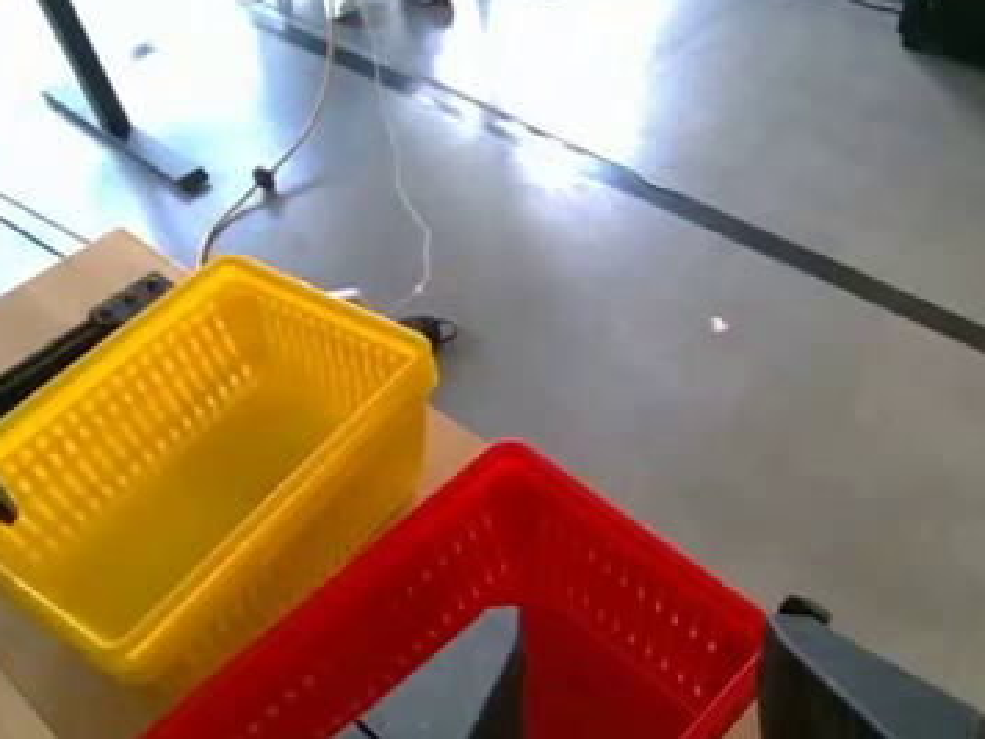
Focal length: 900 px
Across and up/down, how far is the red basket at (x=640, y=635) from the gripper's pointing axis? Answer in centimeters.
1.6 centimeters to the right, then 9.5 centimeters down
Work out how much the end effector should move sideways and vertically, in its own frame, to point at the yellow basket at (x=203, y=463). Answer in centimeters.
17.4 centimeters to the left, then 7.6 centimeters down
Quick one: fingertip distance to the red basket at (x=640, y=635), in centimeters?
19.4 centimeters
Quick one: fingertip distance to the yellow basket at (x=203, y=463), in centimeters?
34.6 centimeters
